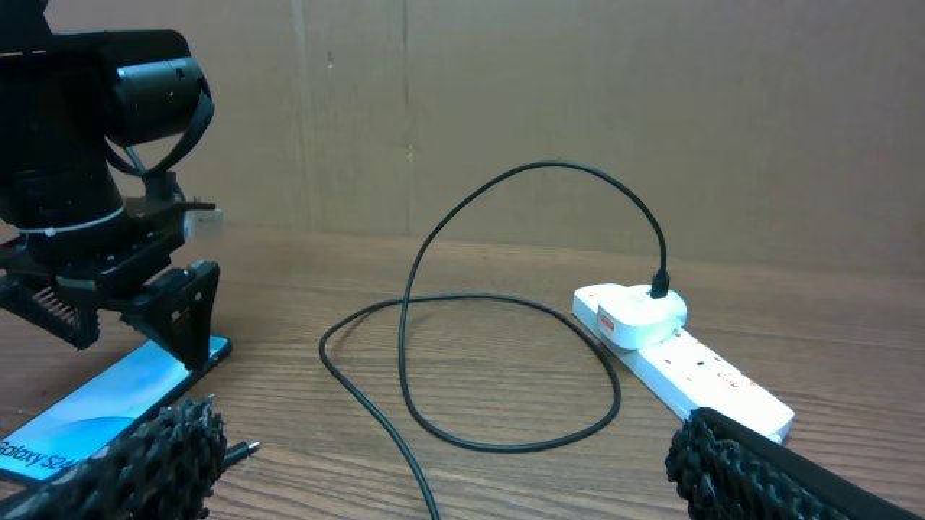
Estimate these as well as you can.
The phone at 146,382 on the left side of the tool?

Yep.

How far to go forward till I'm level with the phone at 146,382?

About 0.220 m along the axis.

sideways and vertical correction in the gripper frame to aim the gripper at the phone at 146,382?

You'd move 0.248 m to the left and 0.171 m down.

